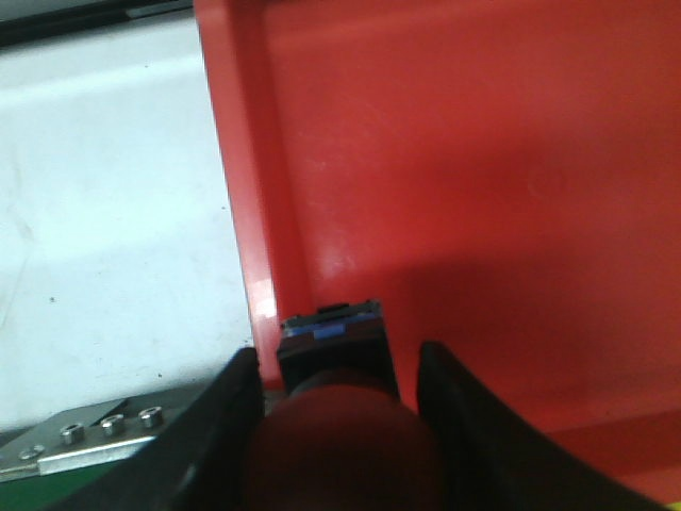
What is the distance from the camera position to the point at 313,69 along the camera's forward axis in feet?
0.805

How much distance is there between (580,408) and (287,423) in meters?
0.188

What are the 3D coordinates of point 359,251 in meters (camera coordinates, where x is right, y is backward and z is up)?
(0.010, -0.243, -0.004)

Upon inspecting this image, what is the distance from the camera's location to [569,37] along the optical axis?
24.2cm

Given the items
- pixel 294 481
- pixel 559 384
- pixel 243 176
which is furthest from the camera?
pixel 559 384

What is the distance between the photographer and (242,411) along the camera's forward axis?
0.089 metres

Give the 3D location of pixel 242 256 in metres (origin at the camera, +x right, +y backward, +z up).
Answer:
(-0.039, -0.212, -0.005)

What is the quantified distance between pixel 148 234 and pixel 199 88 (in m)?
0.073

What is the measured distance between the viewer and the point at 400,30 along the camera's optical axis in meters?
0.245

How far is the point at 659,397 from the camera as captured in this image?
0.231 m

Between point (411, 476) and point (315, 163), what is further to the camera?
point (315, 163)

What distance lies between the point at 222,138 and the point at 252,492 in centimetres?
16.0

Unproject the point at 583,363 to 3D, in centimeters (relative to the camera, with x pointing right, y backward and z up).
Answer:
(11.0, -23.7, -5.4)

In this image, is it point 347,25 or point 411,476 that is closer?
point 411,476

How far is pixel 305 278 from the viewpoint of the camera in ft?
0.786

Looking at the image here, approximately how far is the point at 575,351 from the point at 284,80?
182 millimetres

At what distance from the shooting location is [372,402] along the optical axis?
0.306ft

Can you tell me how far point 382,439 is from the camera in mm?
87

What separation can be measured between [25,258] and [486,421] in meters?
0.239

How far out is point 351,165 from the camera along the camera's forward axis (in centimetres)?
24.4

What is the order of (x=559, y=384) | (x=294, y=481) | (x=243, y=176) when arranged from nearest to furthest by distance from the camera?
(x=294, y=481), (x=243, y=176), (x=559, y=384)

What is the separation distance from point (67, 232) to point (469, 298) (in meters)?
0.191
